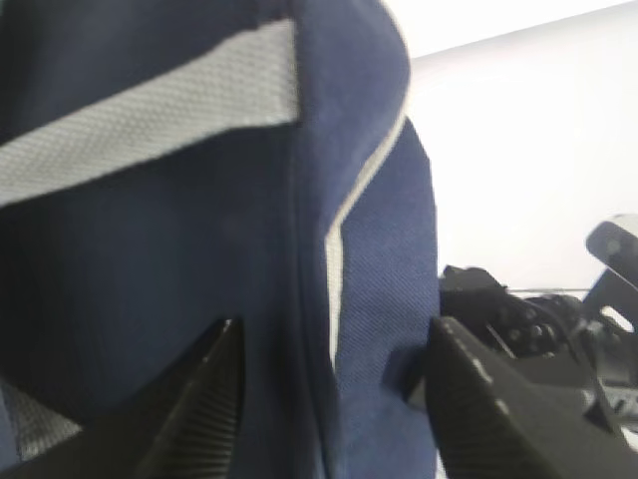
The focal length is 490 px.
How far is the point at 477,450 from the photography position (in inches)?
3.41

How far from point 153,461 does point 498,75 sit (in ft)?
2.436

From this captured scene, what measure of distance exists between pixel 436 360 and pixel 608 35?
0.712 metres

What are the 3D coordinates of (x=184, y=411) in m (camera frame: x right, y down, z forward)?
(-0.021, 0.030, 0.079)

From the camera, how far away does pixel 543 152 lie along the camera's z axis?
2.240ft

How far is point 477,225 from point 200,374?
67.3cm

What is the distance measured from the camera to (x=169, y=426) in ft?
0.243

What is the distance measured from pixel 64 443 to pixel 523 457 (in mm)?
64

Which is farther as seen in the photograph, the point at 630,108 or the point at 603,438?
the point at 630,108

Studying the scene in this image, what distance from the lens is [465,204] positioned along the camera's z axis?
0.720 m

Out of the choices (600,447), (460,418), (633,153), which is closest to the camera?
(600,447)

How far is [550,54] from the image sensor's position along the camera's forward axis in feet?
2.246

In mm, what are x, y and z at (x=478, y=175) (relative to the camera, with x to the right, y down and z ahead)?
(231, -70, 714)

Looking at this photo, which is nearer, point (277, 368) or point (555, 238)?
point (277, 368)

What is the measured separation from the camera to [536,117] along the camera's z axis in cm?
68.9

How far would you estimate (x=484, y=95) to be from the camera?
715mm

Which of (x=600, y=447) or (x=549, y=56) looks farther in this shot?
(x=549, y=56)

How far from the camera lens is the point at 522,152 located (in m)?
0.693

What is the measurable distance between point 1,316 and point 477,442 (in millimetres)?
130

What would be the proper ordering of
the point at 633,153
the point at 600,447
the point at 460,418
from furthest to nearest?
the point at 633,153 > the point at 460,418 > the point at 600,447

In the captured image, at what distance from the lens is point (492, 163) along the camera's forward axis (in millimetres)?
708

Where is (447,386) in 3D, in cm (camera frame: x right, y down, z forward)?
(2.7, 3.4, 10.2)
